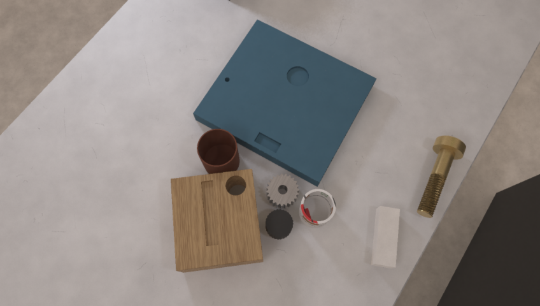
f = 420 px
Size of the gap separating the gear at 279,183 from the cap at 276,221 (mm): 5
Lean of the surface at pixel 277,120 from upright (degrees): 90
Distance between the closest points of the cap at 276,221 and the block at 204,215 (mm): 8
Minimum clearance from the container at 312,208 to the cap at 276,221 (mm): 12
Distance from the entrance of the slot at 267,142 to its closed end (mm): 5
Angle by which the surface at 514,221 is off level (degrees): 90
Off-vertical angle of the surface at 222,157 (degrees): 90
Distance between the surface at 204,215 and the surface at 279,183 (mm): 101
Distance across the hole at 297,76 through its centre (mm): 30
